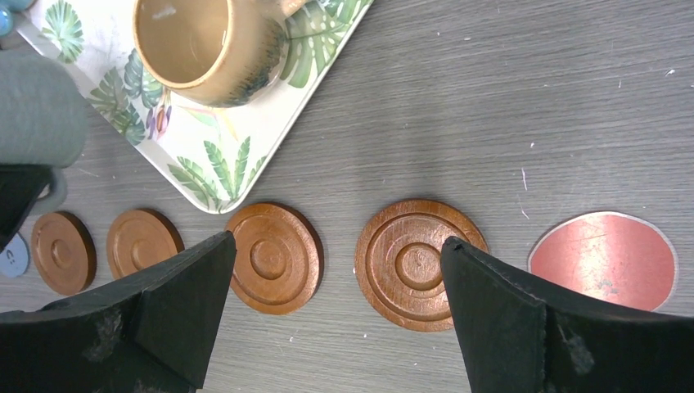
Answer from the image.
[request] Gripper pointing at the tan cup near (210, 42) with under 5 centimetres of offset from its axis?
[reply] nope
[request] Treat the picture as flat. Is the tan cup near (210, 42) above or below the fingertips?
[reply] above
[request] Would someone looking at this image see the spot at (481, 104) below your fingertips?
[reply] nope
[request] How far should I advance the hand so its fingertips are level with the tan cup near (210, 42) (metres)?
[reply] 0.211 metres
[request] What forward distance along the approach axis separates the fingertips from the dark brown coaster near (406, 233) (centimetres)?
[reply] 8.1 centimetres
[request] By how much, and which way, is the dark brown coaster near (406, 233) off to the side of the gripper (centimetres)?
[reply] right: 5.5 centimetres
